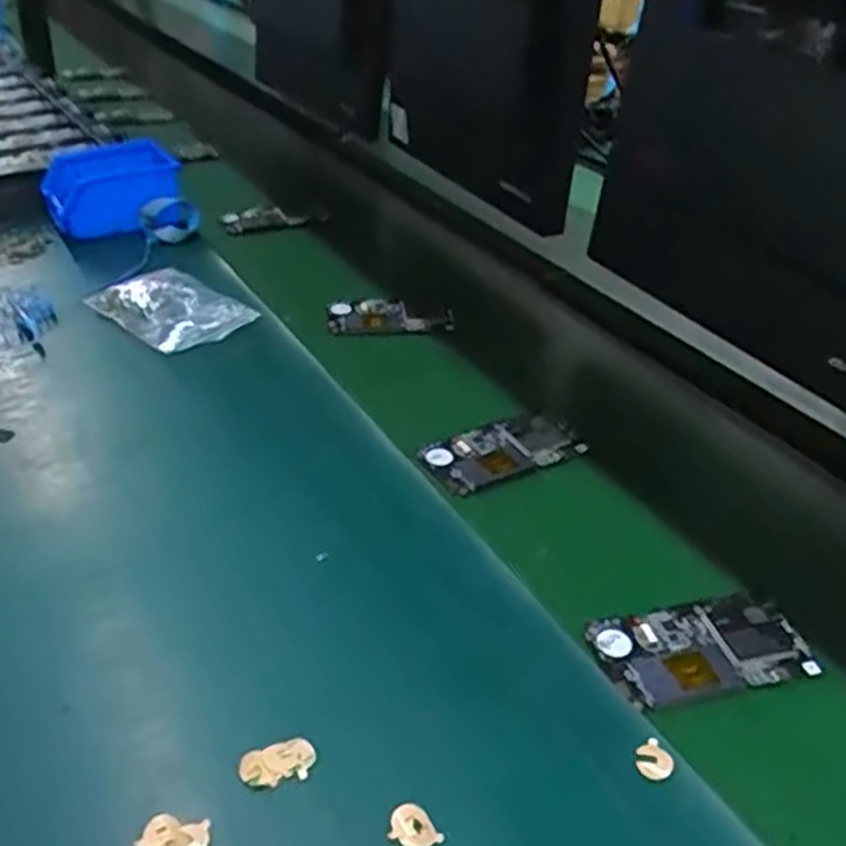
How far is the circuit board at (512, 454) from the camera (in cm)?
66.1
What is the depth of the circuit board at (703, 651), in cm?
49.9
